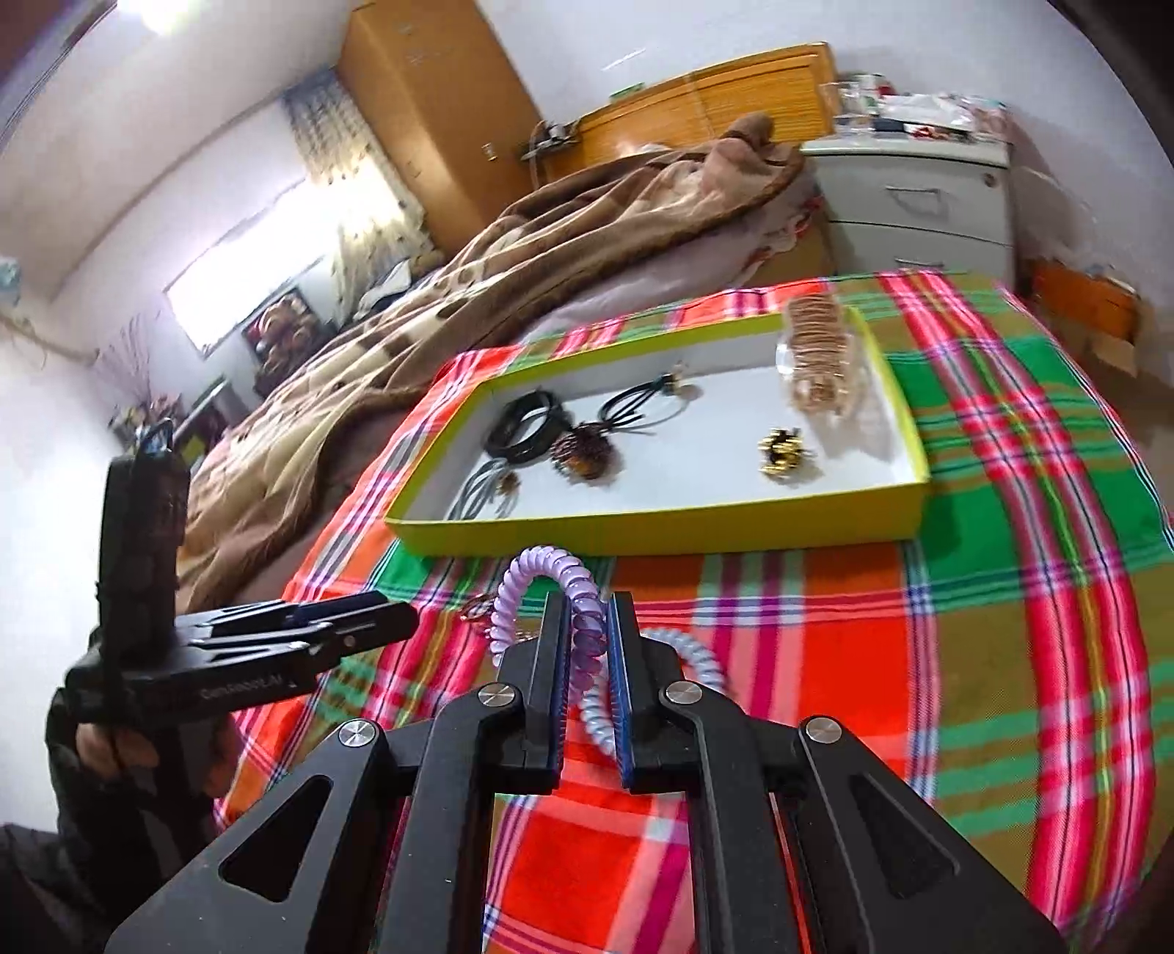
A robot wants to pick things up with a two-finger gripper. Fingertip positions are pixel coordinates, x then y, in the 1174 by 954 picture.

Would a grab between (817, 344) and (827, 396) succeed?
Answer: No

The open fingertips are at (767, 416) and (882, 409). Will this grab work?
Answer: Yes

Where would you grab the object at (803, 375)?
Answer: [[776, 370], [867, 365]]

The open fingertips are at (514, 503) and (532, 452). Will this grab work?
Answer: No

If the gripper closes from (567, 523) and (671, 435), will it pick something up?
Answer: No

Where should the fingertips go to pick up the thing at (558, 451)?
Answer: [[558, 489], [615, 429]]

